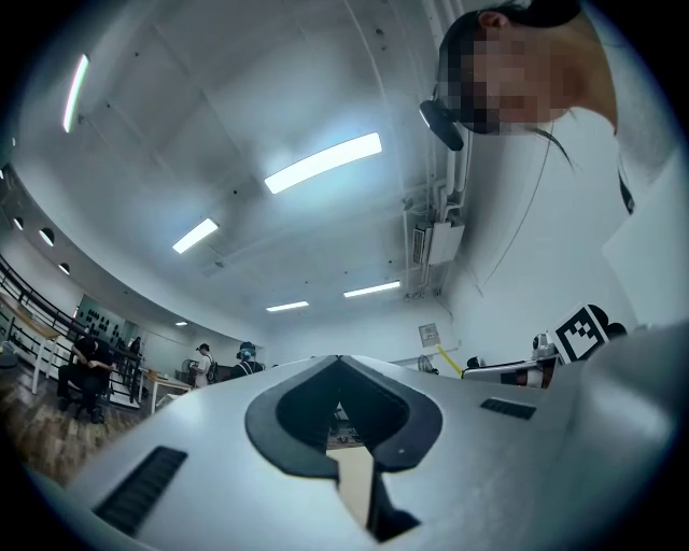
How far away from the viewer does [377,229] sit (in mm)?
3065

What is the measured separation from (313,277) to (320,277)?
168mm

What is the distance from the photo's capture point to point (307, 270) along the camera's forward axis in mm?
3960

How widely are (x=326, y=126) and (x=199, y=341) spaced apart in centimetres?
977.5

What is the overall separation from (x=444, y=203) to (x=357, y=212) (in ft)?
4.73

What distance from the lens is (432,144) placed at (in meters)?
1.54

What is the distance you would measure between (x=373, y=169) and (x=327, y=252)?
6.189 ft

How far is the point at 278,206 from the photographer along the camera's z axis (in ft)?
8.61

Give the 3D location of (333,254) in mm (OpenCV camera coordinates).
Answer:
(-233, -463, 3559)

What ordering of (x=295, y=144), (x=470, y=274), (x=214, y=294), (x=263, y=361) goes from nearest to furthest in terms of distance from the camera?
1. (x=295, y=144)
2. (x=470, y=274)
3. (x=214, y=294)
4. (x=263, y=361)

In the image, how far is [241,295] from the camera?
4742 mm

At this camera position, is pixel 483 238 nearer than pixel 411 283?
Yes

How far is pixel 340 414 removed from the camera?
11.796 feet

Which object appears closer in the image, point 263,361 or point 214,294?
point 214,294

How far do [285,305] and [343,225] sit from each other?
2591 millimetres

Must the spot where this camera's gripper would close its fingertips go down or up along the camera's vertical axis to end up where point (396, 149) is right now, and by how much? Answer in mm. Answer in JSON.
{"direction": "up", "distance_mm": 1452}

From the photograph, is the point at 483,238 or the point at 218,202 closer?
the point at 483,238

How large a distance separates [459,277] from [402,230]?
1701 millimetres

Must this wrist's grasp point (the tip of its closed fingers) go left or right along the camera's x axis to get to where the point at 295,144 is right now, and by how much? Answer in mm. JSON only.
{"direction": "left", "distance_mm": 690}

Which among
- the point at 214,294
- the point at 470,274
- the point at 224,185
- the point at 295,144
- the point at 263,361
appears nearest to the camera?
the point at 295,144

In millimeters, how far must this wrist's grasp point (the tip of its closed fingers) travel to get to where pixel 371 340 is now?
4827

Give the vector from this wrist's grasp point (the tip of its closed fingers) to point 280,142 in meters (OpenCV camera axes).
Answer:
(-0.903, -1.940, 1.723)

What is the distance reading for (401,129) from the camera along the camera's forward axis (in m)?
1.75

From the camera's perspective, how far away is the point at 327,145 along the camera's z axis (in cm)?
193.7

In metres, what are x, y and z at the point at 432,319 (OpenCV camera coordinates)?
(2.539, 1.258, 4.236)

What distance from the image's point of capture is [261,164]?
2.03m

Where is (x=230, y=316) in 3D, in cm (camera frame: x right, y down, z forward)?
(-343.6, 127.1, 429.1)
